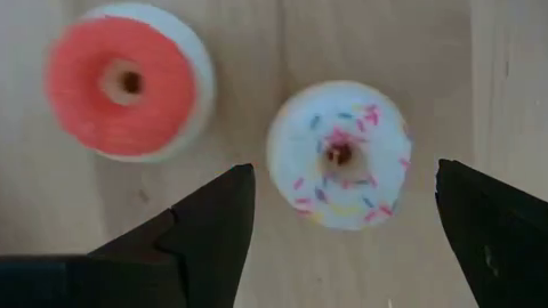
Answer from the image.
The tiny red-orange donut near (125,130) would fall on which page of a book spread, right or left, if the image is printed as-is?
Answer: Left
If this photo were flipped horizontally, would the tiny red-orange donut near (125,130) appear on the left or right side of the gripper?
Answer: Right
